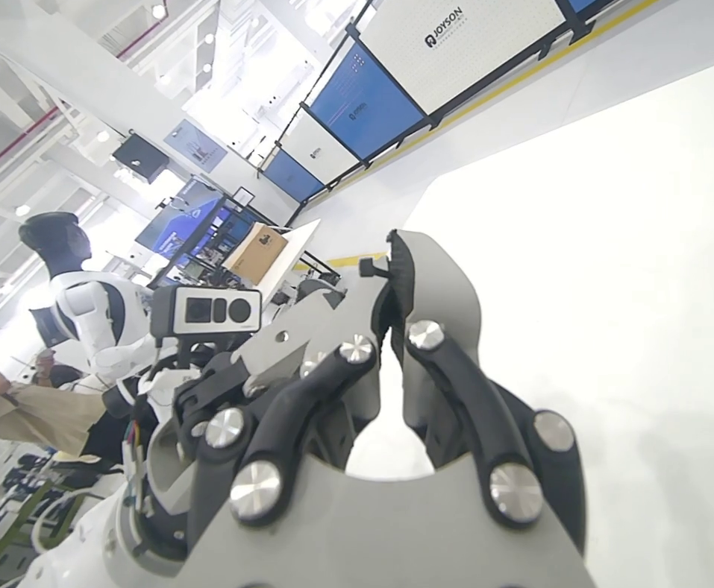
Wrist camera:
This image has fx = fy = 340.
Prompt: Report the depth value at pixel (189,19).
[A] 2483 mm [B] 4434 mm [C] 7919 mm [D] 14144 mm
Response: [B] 4434 mm

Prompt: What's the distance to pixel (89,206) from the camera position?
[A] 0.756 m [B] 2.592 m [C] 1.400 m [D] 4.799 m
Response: [D] 4.799 m

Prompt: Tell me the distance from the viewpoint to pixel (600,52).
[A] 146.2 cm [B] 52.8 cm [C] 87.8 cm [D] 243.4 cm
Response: [A] 146.2 cm

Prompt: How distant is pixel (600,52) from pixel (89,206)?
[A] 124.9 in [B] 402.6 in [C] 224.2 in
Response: [C] 224.2 in

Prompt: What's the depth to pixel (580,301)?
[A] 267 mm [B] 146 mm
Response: [A] 267 mm

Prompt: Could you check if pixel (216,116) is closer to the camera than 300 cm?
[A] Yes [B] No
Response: [B] No

